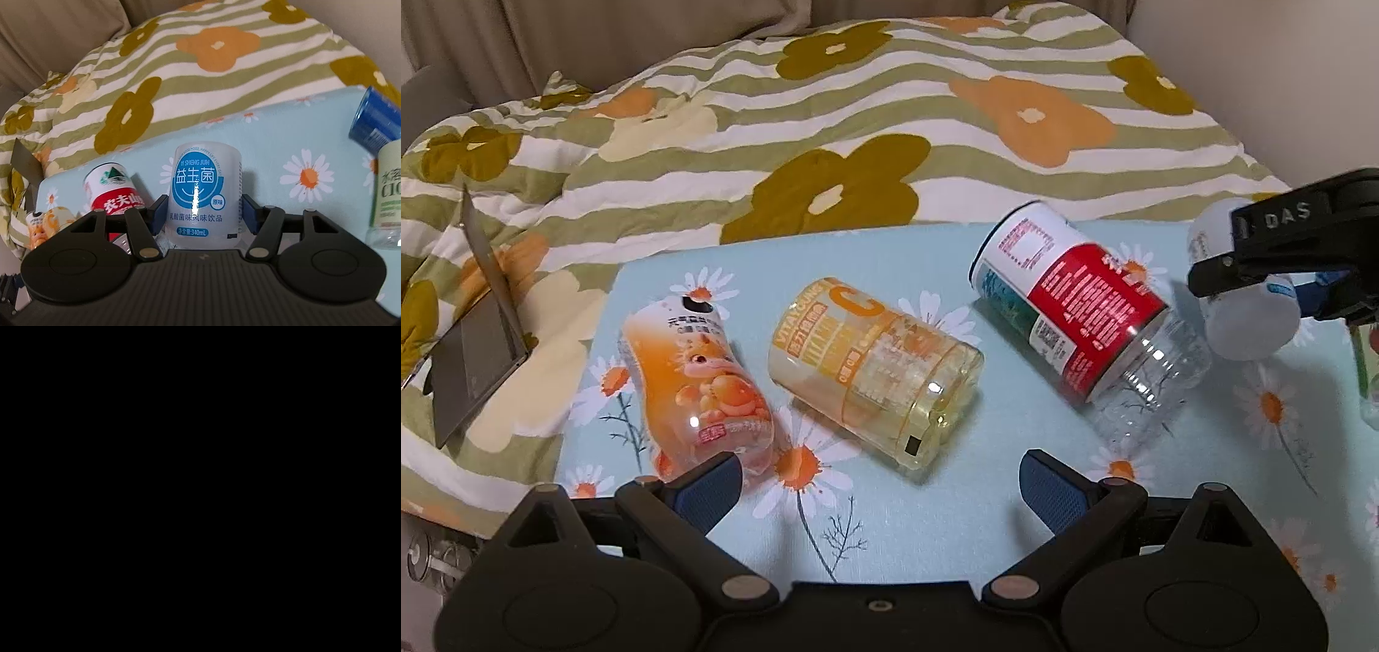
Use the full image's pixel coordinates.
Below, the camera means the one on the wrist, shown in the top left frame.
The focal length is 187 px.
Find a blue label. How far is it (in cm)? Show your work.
Pixel: (204, 196)
Edge pixels: (197, 208), (200, 152)
Size in pixels = sqrt((200 - 197)^2 + (208 - 152)^2) = 56 px
Physical size ≈ 3.6 cm
Distance from the camera = focal length * physical size / size in pixels = 187 * 3.6 / 56 = 12.0 cm
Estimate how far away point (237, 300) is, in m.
0.037
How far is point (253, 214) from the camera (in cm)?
10.3
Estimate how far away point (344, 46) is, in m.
0.355
